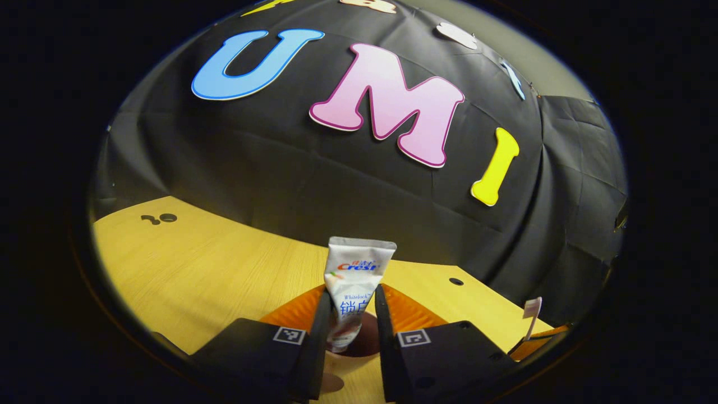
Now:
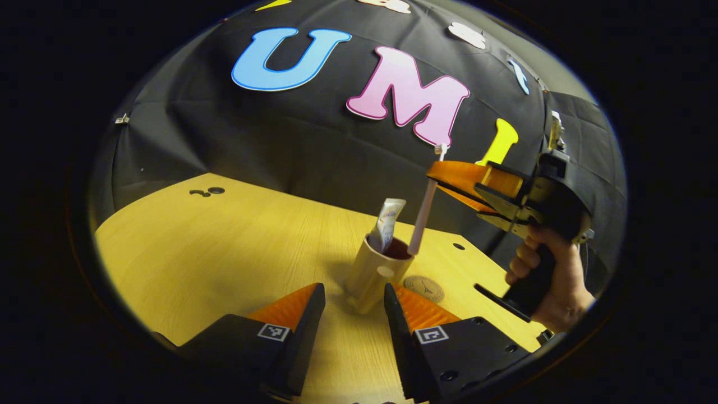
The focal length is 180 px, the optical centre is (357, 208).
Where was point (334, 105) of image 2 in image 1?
[296, 115]
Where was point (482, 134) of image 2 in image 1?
[481, 147]
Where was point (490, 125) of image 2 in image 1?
[489, 136]
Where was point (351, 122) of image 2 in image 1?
[316, 136]
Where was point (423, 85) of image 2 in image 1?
[408, 87]
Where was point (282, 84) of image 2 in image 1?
[237, 91]
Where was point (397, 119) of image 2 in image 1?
[377, 130]
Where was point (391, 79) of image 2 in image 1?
[369, 80]
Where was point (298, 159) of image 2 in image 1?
[255, 184]
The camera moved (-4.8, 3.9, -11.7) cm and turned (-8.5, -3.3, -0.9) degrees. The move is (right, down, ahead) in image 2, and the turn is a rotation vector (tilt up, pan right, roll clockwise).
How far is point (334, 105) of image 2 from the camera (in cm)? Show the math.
Match in image 1: (296, 115)
Lens distortion: too large to triangulate
Estimated depth: about 41.1 cm
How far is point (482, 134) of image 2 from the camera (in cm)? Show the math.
Match in image 1: (481, 147)
Lens distortion: too large to triangulate
Estimated depth: about 48.4 cm
